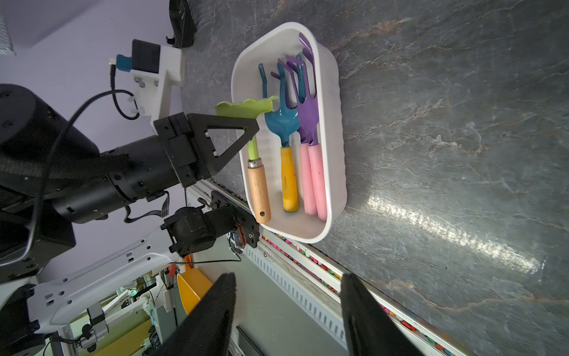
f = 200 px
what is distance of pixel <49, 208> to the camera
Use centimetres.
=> ~15.7 centimetres
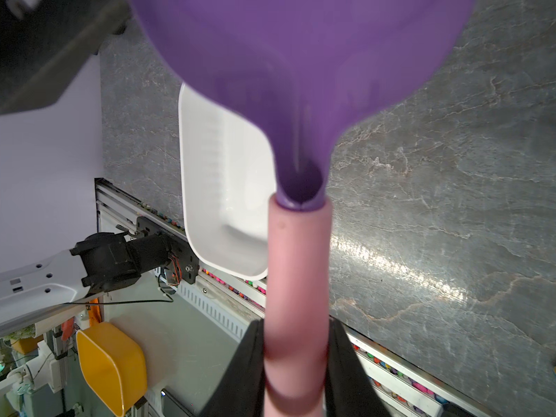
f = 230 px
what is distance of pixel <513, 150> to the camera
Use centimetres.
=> ~18.8 centimetres
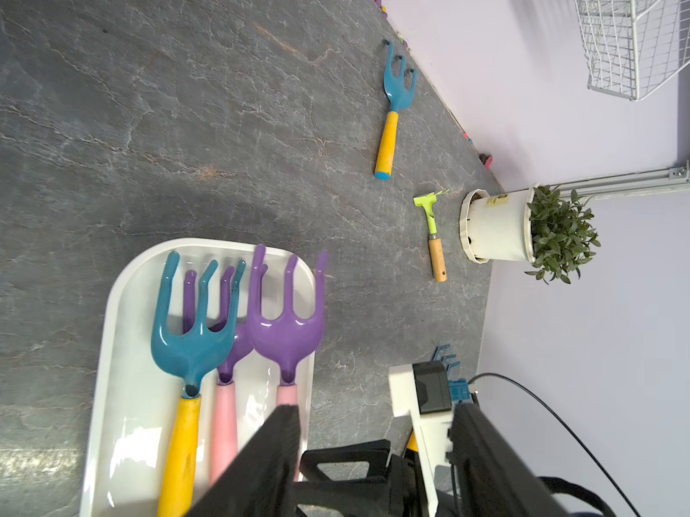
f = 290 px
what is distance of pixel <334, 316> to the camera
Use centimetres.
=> ~40.2 centimetres
